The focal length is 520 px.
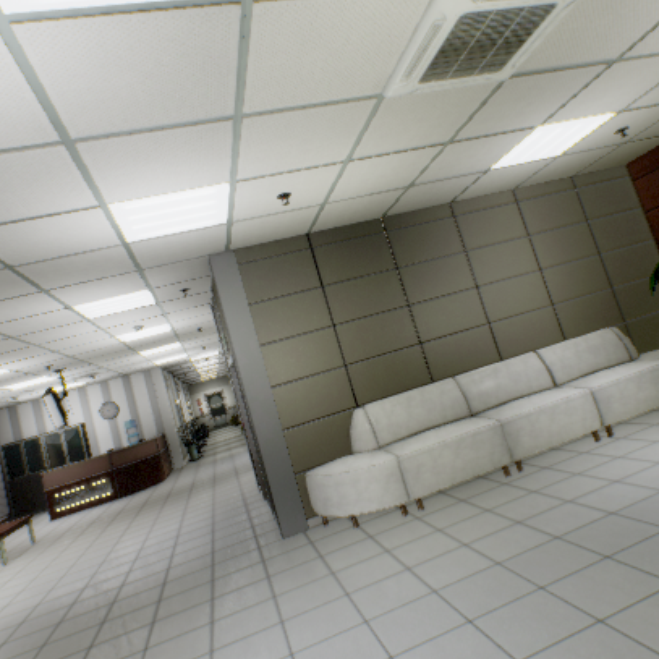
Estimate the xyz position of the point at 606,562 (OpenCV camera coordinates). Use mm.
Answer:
(1710, 1426, 3258)

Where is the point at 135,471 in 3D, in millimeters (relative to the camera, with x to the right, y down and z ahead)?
(-5001, 3624, 13675)

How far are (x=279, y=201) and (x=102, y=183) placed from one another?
68.9 inches

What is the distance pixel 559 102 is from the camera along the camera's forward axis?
175 inches

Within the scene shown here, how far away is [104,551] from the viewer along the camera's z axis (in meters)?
7.90

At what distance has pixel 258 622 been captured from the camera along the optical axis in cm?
392

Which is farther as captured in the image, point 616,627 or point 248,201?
point 248,201

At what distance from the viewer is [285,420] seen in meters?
5.99

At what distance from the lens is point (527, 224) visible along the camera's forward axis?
7032mm

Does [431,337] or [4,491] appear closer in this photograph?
[431,337]

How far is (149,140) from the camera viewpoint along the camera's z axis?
10.5ft

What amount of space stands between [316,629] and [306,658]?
33 cm

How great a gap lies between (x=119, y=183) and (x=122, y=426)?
1466cm

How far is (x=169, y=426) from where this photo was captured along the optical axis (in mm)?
17051

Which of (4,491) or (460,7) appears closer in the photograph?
(460,7)

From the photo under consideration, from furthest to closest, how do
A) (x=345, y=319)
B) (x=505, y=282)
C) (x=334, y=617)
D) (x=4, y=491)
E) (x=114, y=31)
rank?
(x=4, y=491) > (x=505, y=282) > (x=345, y=319) > (x=334, y=617) > (x=114, y=31)

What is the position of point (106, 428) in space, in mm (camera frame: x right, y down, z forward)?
(-7048, 3060, 16686)

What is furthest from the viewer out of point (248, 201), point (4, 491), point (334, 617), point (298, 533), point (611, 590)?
point (4, 491)

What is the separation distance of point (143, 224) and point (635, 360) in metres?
6.24

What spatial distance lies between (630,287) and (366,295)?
3897 millimetres

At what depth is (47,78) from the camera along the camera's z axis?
2400 mm

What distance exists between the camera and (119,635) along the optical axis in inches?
177

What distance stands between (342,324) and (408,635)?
145 inches
